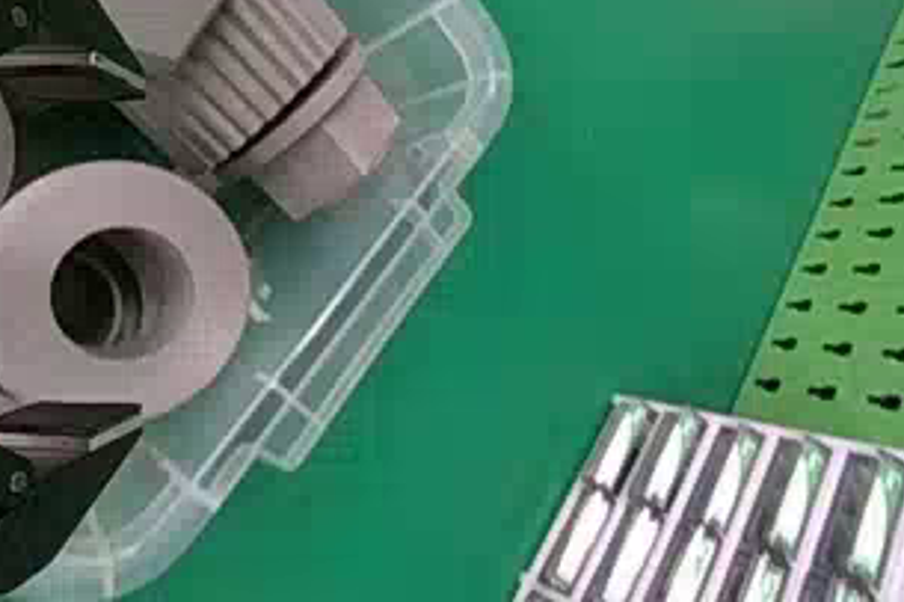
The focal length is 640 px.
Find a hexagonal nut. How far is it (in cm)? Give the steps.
Location: (309, 179)
Opposite edges: (279, 206), (389, 103)
Apparent size = √((389 − 279)² + (206 − 103)²) = 151 px
Actual size ≈ 7.5 cm
Distance = focal length × actual size ÷ apparent size = 640 × 7.5 ÷ 151 = 31.8 cm
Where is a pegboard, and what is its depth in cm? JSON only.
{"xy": [899, 360], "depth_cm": 56.8}
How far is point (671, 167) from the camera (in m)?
0.592
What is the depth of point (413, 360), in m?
0.434
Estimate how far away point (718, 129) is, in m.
0.635
